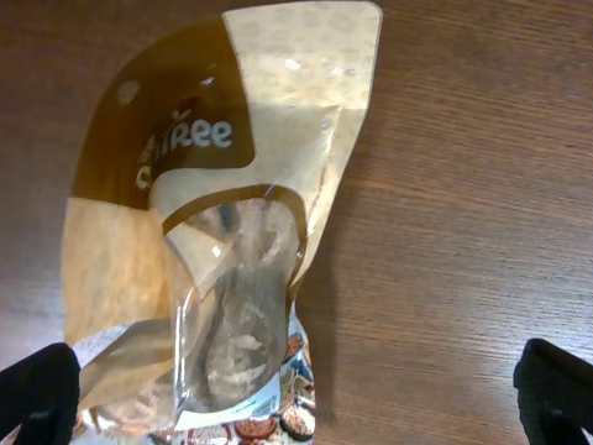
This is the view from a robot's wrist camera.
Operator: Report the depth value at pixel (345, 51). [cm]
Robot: 12.5 centimeters
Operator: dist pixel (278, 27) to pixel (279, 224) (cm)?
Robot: 7.4 centimeters
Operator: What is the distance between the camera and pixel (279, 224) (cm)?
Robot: 16.4 centimeters
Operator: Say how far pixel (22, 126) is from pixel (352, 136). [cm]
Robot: 15.5 centimeters
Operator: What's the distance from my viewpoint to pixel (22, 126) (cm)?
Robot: 19.2 centimeters
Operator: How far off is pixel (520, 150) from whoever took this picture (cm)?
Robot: 17.5 centimeters
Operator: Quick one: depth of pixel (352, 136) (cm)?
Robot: 15.2 centimeters
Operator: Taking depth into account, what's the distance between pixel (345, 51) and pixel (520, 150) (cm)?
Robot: 10.1 centimeters
